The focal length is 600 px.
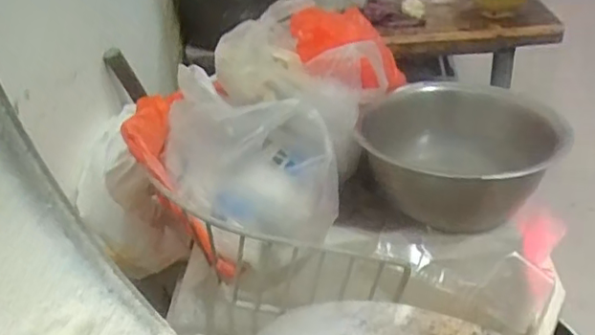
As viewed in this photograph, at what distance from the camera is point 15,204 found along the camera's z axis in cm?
39.6

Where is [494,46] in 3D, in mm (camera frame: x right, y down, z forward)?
(406, -250, 1234)

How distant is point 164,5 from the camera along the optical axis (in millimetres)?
1042

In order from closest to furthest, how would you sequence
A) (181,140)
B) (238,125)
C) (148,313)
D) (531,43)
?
(148,313) → (238,125) → (181,140) → (531,43)

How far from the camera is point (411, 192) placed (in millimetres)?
623

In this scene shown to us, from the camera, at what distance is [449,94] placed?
761 millimetres

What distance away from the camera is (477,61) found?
1302 mm

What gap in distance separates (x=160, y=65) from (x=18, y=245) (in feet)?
2.269

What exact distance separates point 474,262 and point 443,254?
1.36 inches

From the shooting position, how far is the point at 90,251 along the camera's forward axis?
1.448ft

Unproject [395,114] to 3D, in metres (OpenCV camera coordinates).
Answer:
(0.122, -0.066, 0.746)

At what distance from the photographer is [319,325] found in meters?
0.609

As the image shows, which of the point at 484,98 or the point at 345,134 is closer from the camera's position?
the point at 345,134

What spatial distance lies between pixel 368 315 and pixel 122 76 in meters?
0.536

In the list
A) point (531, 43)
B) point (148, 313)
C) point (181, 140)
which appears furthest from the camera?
point (531, 43)

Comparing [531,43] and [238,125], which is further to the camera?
[531,43]

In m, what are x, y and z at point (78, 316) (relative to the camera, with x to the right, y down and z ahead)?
(-0.152, 0.103, 0.416)

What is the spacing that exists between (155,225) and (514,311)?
0.461m

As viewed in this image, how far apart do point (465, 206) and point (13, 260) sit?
1.403 ft

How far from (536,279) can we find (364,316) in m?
0.197

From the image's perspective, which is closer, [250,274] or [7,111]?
[7,111]

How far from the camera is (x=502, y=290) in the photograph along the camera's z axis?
2.095ft

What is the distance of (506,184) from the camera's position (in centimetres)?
58.5
